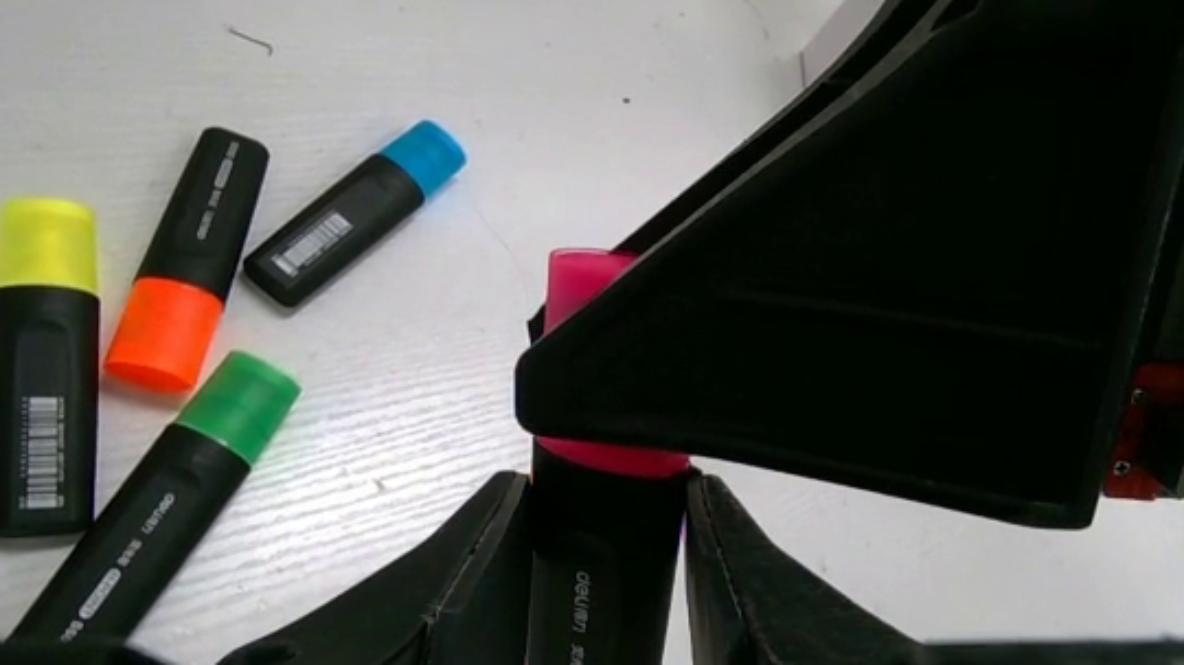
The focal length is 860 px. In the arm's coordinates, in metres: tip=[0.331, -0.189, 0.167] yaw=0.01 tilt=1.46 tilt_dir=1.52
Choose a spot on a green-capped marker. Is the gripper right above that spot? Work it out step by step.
Green-capped marker: pixel (194, 466)
Where the gripper would land: (608, 490)
Gap right in the image ≈ -0.067 m
Gap up in the image ≈ 0.051 m
Image right, in the arm's axes = (cos(yaw), sin(yaw)) = (cos(0.01), sin(0.01)) = (1.000, 0.010)
Image up, in the arm's axes = (-sin(yaw), cos(yaw)) = (-0.010, 1.000)
Move = gap right × image right + gap up × image up = -0.067 × (1.000, 0.010) + 0.051 × (-0.010, 1.000) = (-0.068, 0.050) m
Target = tip + move = (0.331, -0.189) + (-0.068, 0.050) = (0.263, -0.139) m
Distance to move = √((-0.068)² + 0.050²) = 0.084 m
Lined up (within 0.02 m)? 0.084 ≥ 0.02, so no
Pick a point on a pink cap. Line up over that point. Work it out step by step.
Pink cap: pixel (579, 273)
Where the gripper would land: (608, 490)
Gap right in the image ≈ -0.019 m
Gap up in the image ≈ 0.019 m
Image right, in the arm's axes = (cos(yaw), sin(yaw)) = (cos(0.01), sin(0.01)) = (1.000, 0.010)
Image up, in the arm's axes = (-sin(yaw), cos(yaw)) = (-0.010, 1.000)
Move = gap right × image right + gap up × image up = -0.019 × (1.000, 0.010) + 0.019 × (-0.010, 1.000) = (-0.019, 0.019) m
Target = tip + move = (0.331, -0.189) + (-0.019, 0.019) = (0.312, -0.170) m
Distance to move = √((-0.019)² + 0.019²) = 0.027 m
Lined up already (within 0.02 m)? 0.027 ≥ 0.02, so no
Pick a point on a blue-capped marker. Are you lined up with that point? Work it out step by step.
Blue-capped marker: pixel (360, 209)
Where the gripper would land: (608, 490)
Gap right in the image ≈ -0.038 m
Gap up in the image ≈ 0.164 m
Image right, in the arm's axes = (cos(yaw), sin(yaw)) = (cos(0.01), sin(0.01)) = (1.000, 0.010)
Image up, in the arm's axes = (-sin(yaw), cos(yaw)) = (-0.010, 1.000)
Move = gap right × image right + gap up × image up = -0.038 × (1.000, 0.010) + 0.164 × (-0.010, 1.000) = (-0.040, 0.164) m
Target = tip + move = (0.331, -0.189) + (-0.040, 0.164) = (0.291, -0.025) m
Distance to move = √((-0.040)² + 0.164²) = 0.169 m
Lined up (within 0.02 m)? 0.169 ≥ 0.02, so no
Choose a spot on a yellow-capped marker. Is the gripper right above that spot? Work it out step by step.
Yellow-capped marker: pixel (44, 306)
Where the gripper would land: (608, 490)
Gap right in the image ≈ -0.118 m
Gap up in the image ≈ 0.089 m
Image right, in the arm's axes = (cos(yaw), sin(yaw)) = (cos(0.01), sin(0.01)) = (1.000, 0.010)
Image up, in the arm's axes = (-sin(yaw), cos(yaw)) = (-0.010, 1.000)
Move = gap right × image right + gap up × image up = -0.118 × (1.000, 0.010) + 0.089 × (-0.010, 1.000) = (-0.119, 0.088) m
Target = tip + move = (0.331, -0.189) + (-0.119, 0.088) = (0.212, -0.101) m
Distance to move = √((-0.119)² + 0.088²) = 0.148 m
Lined up (within 0.02 m)? 0.148 ≥ 0.02, so no
